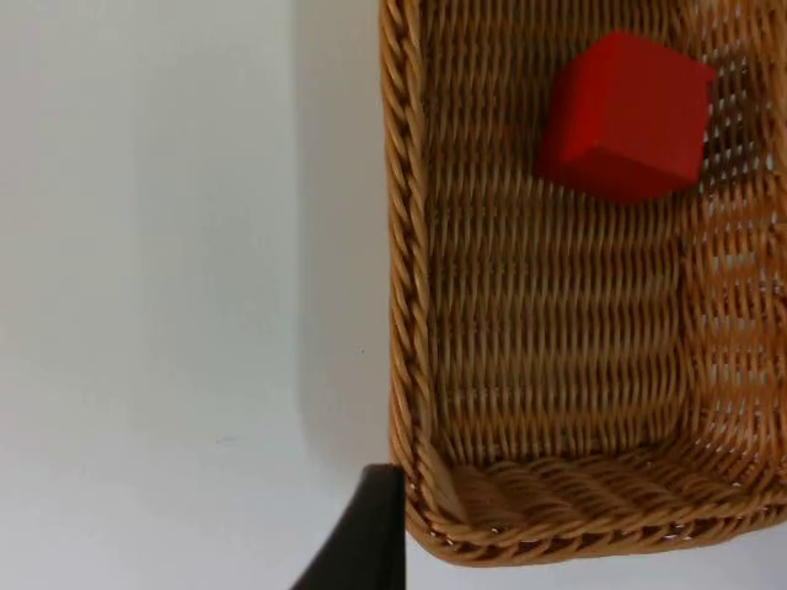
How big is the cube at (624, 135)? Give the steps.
Real size ~ 6.8 cm
Endpoints: (610, 199), (646, 39)
Size in pixels = sqrt((646 - 610)**2 + (199 - 39)**2) = 164 px
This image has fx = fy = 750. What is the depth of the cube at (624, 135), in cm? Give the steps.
Depth = focal length * real size / size in pixels = 750 * 6.8 / 164 = 31.1 cm
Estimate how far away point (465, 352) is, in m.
0.33
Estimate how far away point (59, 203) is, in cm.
30.8
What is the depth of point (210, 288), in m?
0.32
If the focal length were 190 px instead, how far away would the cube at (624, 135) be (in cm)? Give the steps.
Depth = focal length * real size / size in pixels = 190 * 6.8 / 164 = 7.9 cm
